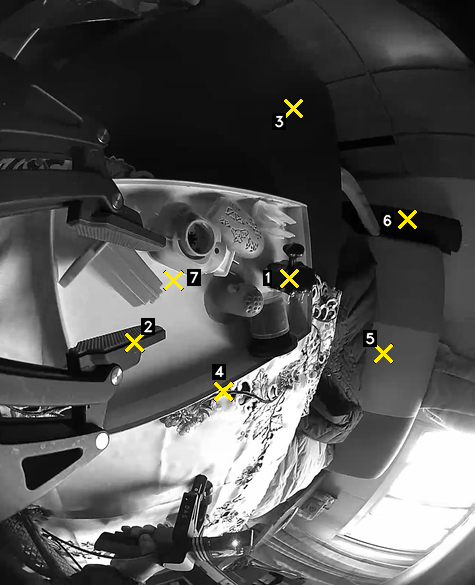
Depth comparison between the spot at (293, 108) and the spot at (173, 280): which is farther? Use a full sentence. When the spot at (293, 108) and the spot at (173, 280) are compared by camera distance, the farther is the spot at (293, 108).
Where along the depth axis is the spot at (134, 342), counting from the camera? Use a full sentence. Measured from the camera, the spot at (134, 342) is 3.5 in away.
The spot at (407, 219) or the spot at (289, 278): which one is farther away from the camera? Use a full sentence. Out of the spot at (407, 219) and the spot at (289, 278), the one further from the camera is the spot at (407, 219).
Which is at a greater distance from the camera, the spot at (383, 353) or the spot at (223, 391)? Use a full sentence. Between the spot at (223, 391) and the spot at (383, 353), the one that lies farther from the camera is the spot at (383, 353).
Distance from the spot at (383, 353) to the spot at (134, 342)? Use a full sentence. A string stretched from the spot at (134, 342) to the spot at (383, 353) would measure 36.9 in.
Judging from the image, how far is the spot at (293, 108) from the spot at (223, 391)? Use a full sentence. Going straight from the spot at (293, 108) to the spot at (223, 391) covers 19.0 in.
